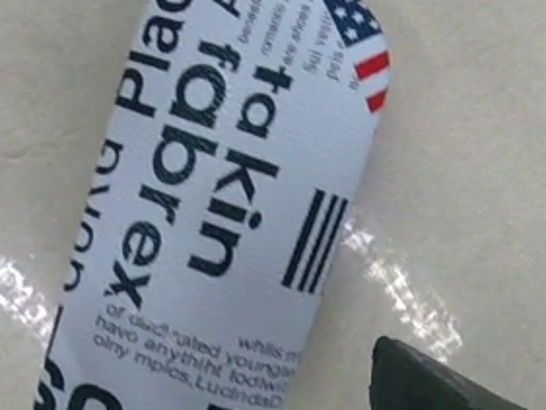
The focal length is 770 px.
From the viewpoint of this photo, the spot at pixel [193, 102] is 17.0 centimetres away.
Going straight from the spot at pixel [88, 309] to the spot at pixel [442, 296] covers 10.0 centimetres.
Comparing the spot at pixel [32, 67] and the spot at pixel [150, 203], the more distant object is the spot at pixel [32, 67].
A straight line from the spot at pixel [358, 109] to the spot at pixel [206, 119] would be 3.4 centimetres long.
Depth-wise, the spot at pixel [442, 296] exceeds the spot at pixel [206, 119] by 5.0 centimetres.
